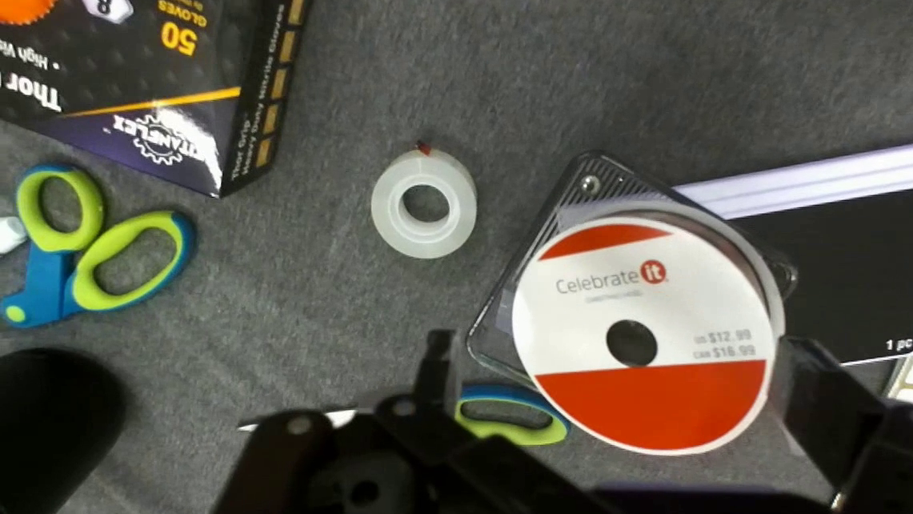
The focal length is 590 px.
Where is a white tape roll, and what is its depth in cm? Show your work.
Position in the image: (421, 238)
Edge pixels: (371, 203), (475, 203)
Apparent span = 475 − 371 = 104 px
Physical span ≈ 5.4 cm
Distance from the camera = focal length × physical span / apparent span = 590 × 5.4 / 104 = 30.6 cm
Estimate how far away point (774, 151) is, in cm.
31.7
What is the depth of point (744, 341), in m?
0.207
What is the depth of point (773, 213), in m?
0.326
